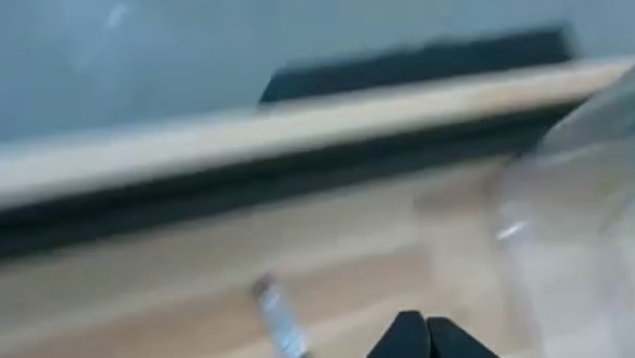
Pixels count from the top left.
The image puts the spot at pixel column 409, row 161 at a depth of 26.9 cm.
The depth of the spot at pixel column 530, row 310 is 27.6 cm.
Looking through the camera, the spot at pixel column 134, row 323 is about 22.1 cm away.
